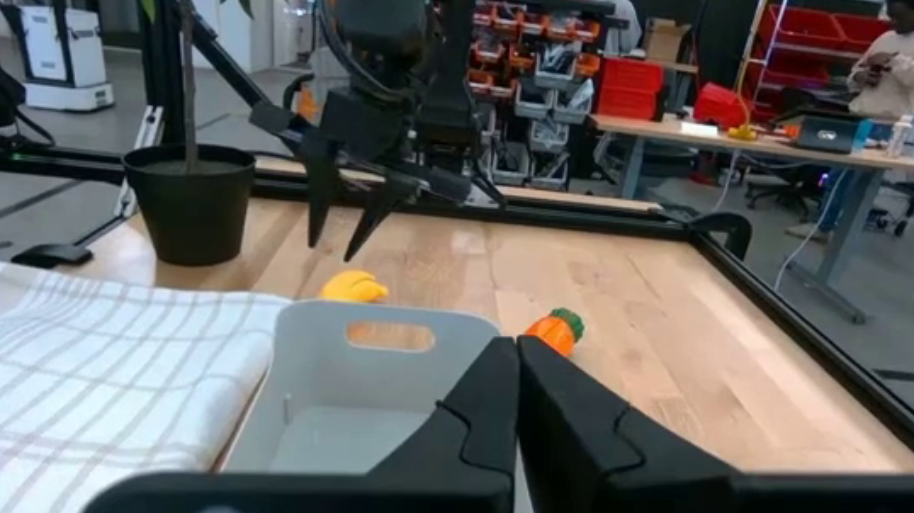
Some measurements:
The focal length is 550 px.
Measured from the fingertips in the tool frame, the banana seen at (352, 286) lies 9.9 centimetres left, 12.3 centimetres down and 32.5 centimetres forward.
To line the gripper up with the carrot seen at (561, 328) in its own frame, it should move 7.2 centimetres right and 14.9 centimetres down.
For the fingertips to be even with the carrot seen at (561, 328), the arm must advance 30.1 centimetres.
